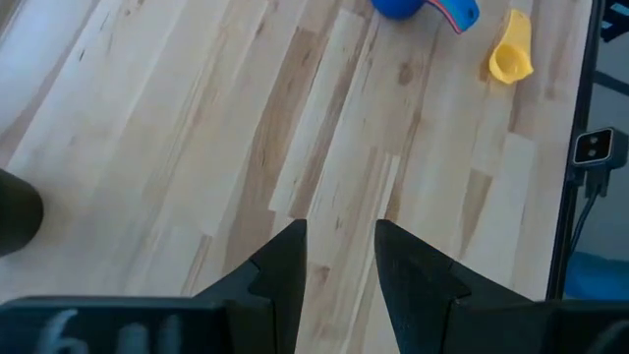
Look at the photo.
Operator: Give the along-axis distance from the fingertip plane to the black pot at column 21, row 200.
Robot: Ignoring sideways offset, the black pot at column 21, row 200 is ahead of the fingertips along the tool axis by 168 millimetres.
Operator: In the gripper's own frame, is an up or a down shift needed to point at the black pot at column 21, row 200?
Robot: For pointing at the black pot at column 21, row 200, the required vertical shift in the gripper's own frame is down.
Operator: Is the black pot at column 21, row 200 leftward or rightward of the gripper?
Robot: To grasp the black pot at column 21, row 200, the jaws have to slide left.
